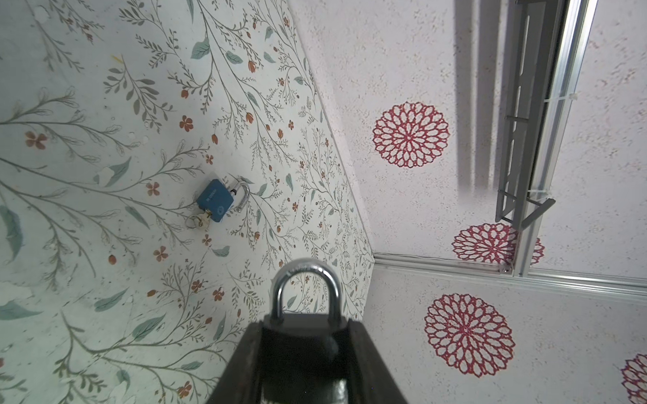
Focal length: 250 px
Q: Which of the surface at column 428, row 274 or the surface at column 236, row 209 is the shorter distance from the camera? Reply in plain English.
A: Of the surface at column 236, row 209 and the surface at column 428, row 274, the one nearer the lens is the surface at column 236, row 209.
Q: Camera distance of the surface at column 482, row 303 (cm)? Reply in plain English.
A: In camera coordinates, the surface at column 482, row 303 has a depth of 75.5 cm.
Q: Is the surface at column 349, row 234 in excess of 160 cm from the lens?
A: nope
